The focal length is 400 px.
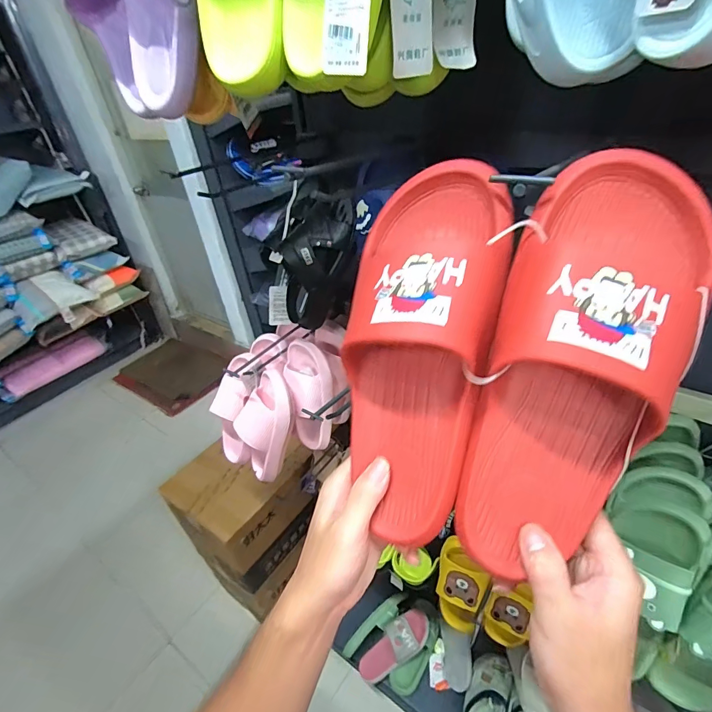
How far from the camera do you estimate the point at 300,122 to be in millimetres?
826

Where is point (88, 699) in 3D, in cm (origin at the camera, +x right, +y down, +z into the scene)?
(-104.5, 134.4, 151.8)

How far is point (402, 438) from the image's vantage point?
0.294m

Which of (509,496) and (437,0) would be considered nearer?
(509,496)

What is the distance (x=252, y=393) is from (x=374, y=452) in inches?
21.90

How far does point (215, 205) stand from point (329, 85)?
7.711 ft

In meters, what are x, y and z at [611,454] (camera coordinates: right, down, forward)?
(0.160, 0.062, 0.249)

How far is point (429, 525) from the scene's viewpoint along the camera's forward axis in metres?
0.270

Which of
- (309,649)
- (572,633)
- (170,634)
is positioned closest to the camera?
(572,633)

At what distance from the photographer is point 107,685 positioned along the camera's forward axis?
5.015 ft

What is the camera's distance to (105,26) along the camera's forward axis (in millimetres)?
506

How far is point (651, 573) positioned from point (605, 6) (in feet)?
1.935

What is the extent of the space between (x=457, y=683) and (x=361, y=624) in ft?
1.080

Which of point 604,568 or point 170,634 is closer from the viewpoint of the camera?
point 604,568

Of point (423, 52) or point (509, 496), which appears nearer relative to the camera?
point (509, 496)

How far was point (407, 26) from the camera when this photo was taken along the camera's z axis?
0.331m

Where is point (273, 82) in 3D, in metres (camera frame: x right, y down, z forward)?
(-0.072, -0.236, 0.353)

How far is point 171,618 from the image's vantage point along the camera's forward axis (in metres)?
1.599

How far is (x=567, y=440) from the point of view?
0.847 feet

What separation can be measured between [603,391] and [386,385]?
0.144 m

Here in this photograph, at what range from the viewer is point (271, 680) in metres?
0.300

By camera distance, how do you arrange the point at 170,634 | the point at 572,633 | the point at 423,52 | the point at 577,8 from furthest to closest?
the point at 170,634 > the point at 423,52 > the point at 577,8 > the point at 572,633

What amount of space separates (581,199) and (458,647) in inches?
56.56
